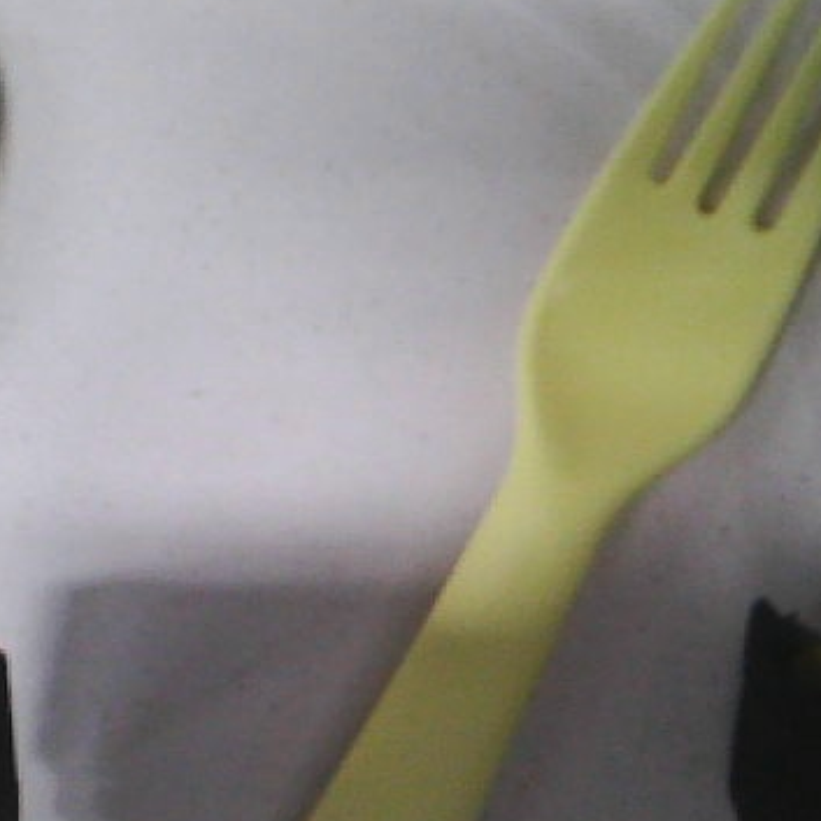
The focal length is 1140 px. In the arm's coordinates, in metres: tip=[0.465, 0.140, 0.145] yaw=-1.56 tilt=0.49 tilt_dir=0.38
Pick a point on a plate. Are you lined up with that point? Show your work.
Plate: at (175, 447)
Where the gripper would land: (394, 705)
Offset right in the picture ≈ -0.027 m
Offset up in the picture ≈ 0.030 m
Picture right, in the arm's axes = (cos(yaw), sin(yaw)) = (cos(-1.56), sin(-1.56)) = (0.011, -1.000)
Picture up, in the arm's axes = (-sin(yaw), cos(yaw)) = (1.000, 0.011)
Move = offset right * picture right + offset up * picture up = -0.027 * (0.011, -1.000) + 0.030 * (1.000, 0.011) = (0.030, 0.027) m
Goal = tip + move = (0.465, 0.140) + (0.030, 0.027) = (0.495, 0.167) m
Distance to move = sqrt(0.030^2 + 0.027^2) = 0.040 m
Lined up (within 0.02 m)? 0.040 >= 0.02, so no
